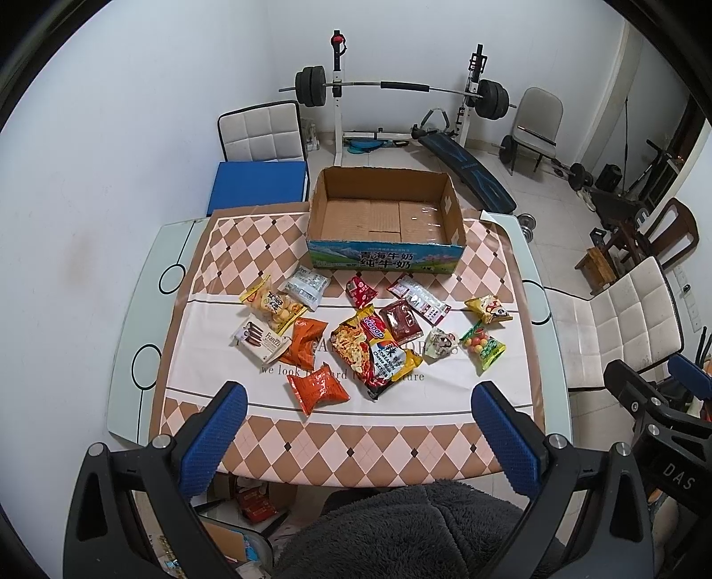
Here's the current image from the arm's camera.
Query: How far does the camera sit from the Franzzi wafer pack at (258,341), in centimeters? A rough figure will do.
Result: 51 centimeters
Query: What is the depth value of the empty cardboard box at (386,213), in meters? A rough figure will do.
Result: 0.69 meters
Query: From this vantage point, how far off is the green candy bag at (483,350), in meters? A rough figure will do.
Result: 0.49 meters
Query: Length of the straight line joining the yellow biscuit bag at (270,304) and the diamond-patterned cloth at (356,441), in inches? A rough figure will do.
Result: 12 inches
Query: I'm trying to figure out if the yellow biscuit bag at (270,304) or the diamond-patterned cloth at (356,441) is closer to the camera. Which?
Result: the diamond-patterned cloth
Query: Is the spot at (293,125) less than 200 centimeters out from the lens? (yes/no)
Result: yes
